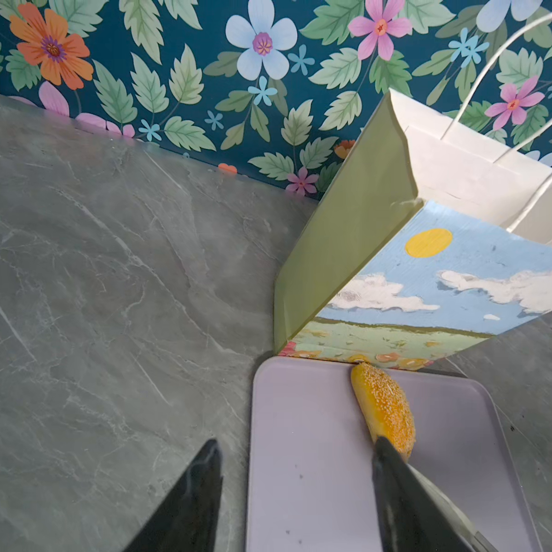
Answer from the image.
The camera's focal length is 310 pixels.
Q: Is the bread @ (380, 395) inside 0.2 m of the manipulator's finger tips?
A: No
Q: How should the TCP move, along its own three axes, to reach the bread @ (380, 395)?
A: 0.099 m to the right, 0.191 m down, 0.206 m forward
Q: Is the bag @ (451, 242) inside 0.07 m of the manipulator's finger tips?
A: No
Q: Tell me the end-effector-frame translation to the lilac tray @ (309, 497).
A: 0.013 m to the right, 0.246 m down, 0.130 m forward
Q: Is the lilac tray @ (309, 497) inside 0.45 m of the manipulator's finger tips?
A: Yes
